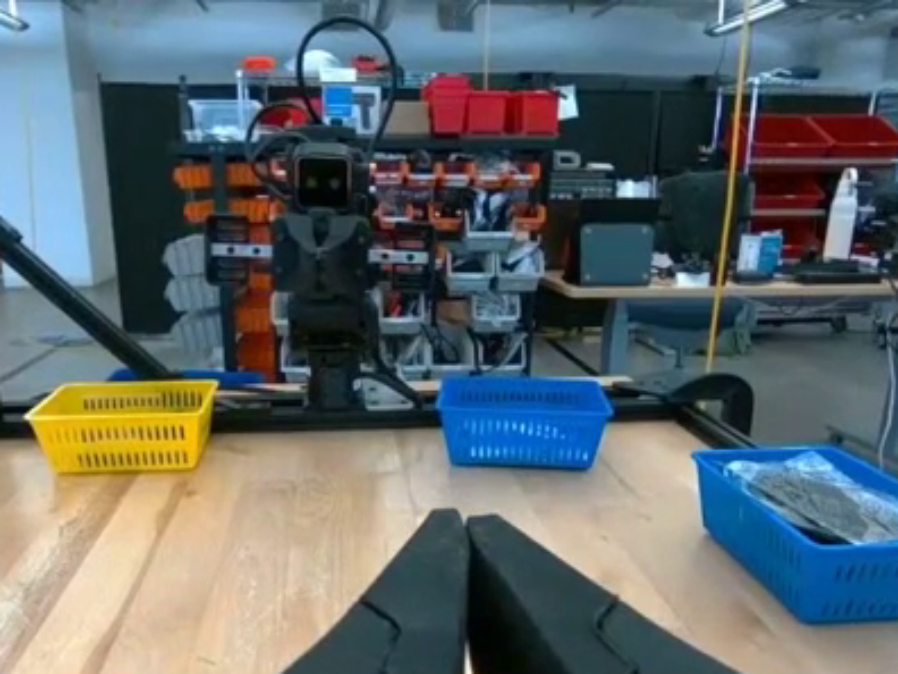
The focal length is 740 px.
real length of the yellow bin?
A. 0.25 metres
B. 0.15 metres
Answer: B
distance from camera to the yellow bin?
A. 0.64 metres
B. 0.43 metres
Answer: A
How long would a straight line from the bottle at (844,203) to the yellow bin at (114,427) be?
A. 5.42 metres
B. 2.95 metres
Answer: B
